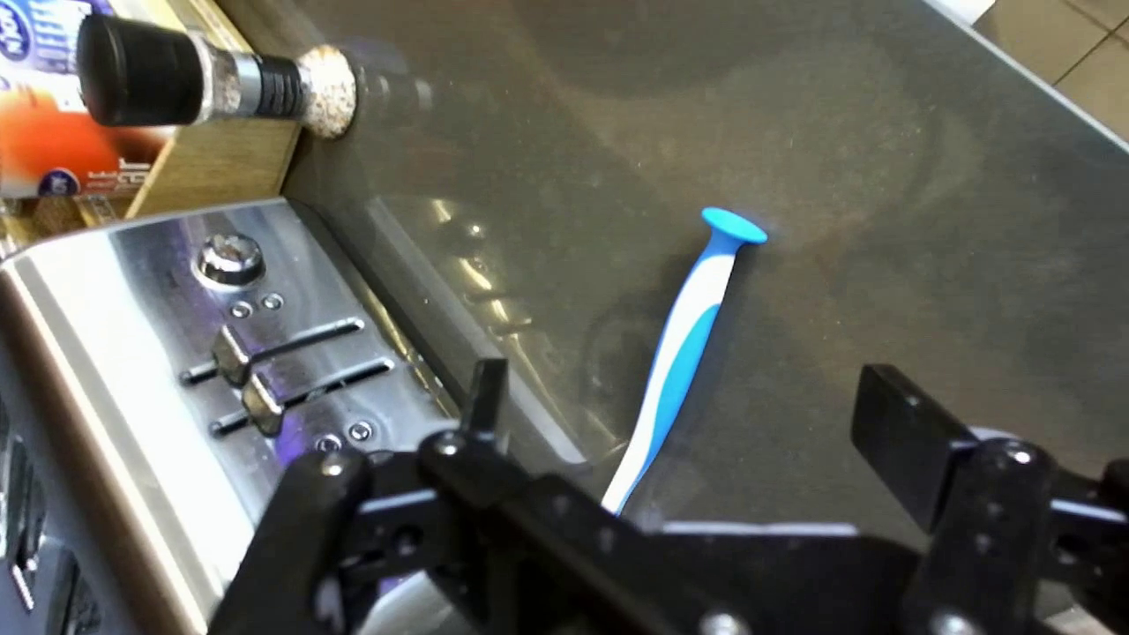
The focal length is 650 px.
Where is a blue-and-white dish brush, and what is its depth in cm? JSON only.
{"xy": [675, 375], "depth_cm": 32.1}
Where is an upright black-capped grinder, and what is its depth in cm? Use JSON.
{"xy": [216, 84], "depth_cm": 37.3}
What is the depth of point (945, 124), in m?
0.24
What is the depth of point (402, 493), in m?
0.11
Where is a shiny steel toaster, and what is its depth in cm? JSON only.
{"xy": [160, 353], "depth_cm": 34.0}
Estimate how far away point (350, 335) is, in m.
0.40
